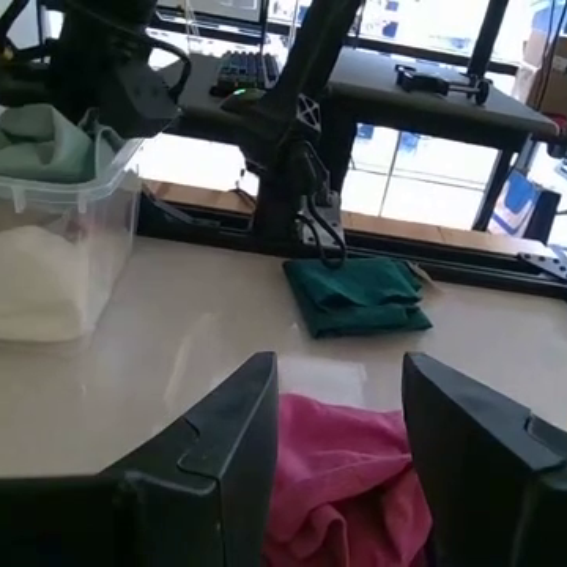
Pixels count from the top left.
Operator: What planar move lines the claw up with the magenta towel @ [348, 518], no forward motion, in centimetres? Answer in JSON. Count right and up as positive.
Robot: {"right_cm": 1.5, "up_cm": -14.0}
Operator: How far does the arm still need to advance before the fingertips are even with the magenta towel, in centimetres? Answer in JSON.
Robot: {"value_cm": 9.7}
